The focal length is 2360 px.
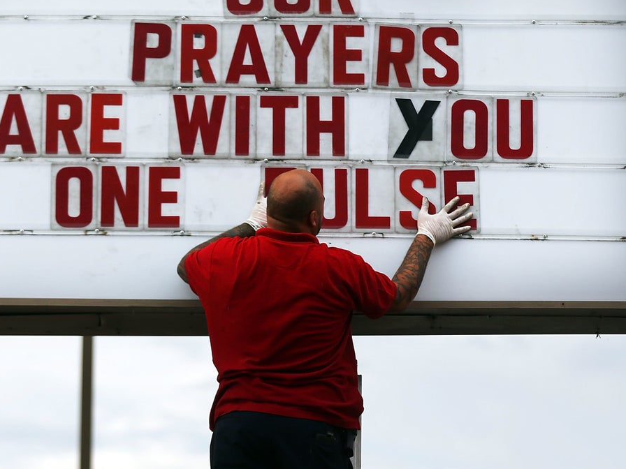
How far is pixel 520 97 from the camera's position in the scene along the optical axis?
1279 centimetres

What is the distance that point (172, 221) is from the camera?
12568 mm

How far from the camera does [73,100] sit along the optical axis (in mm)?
12816

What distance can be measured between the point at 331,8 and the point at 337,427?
9.98ft

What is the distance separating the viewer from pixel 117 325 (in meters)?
12.9

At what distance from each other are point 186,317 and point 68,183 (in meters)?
0.96

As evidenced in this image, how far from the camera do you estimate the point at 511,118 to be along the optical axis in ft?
41.8

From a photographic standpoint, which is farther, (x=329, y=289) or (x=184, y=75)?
(x=184, y=75)

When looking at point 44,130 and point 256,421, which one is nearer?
point 256,421

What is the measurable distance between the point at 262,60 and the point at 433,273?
1.48 m

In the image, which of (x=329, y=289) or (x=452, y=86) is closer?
(x=329, y=289)

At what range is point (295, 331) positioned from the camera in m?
10.5

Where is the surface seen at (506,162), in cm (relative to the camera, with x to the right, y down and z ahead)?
(104, -39, 1270)

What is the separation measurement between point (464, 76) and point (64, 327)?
2.57 meters

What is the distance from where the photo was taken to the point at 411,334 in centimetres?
1317

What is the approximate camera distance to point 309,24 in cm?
1285

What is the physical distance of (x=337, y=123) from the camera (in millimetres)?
12680

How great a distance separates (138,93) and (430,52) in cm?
160

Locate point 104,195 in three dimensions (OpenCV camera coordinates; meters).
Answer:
(-1.12, -0.21, 12.67)

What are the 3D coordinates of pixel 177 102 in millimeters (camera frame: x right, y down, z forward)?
(-732, -713, 12734)

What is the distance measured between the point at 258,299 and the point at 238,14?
2785mm
